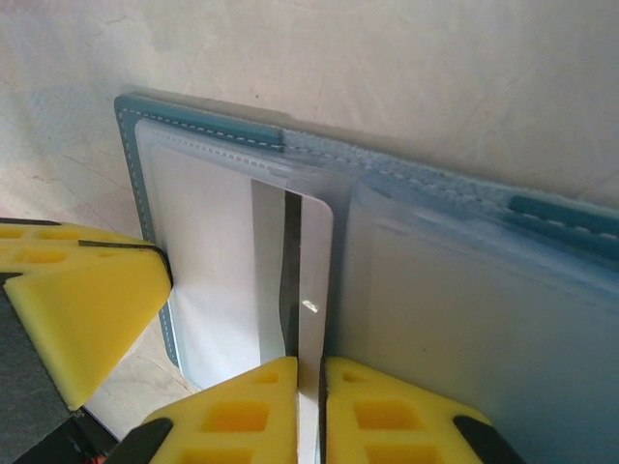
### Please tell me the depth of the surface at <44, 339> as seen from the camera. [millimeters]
approx. 81 mm

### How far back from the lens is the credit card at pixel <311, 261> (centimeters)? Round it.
approx. 8 cm

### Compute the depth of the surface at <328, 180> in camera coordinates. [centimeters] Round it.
approx. 7 cm

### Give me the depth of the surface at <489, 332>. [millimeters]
approx. 64 mm

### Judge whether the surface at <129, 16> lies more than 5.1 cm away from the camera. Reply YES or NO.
YES

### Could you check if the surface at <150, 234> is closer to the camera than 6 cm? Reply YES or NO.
NO

